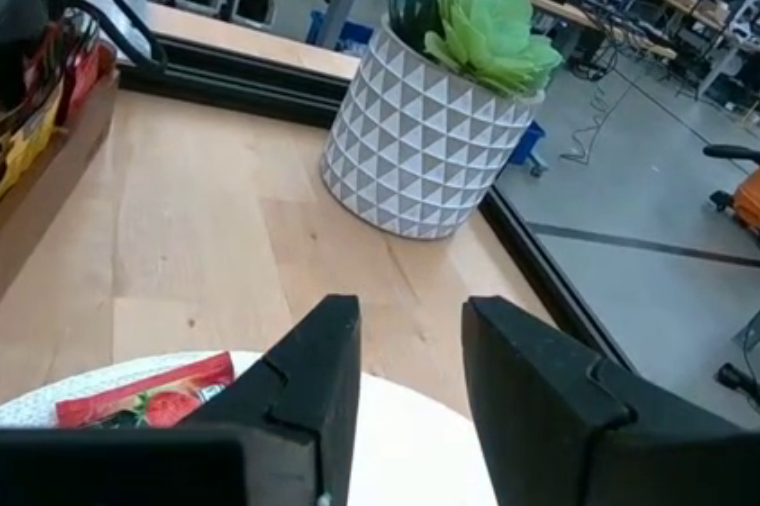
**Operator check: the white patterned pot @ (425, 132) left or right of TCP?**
right

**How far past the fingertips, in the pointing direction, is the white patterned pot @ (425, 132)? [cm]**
27.5

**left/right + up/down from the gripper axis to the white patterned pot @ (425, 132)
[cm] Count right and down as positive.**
[3.6, 2.9]

